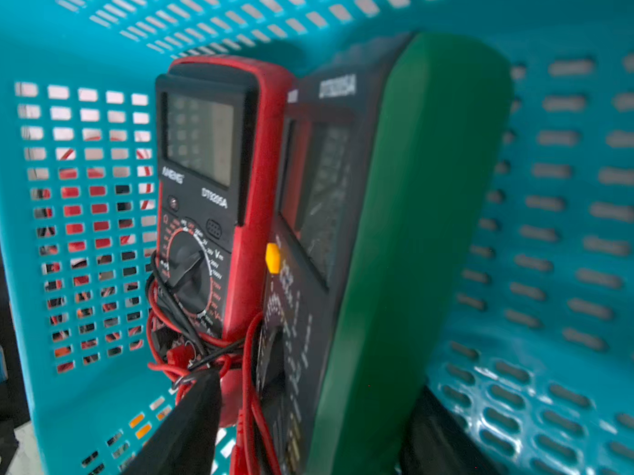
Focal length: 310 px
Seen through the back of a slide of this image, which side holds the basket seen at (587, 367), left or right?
left

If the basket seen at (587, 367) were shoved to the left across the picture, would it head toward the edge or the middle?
the middle

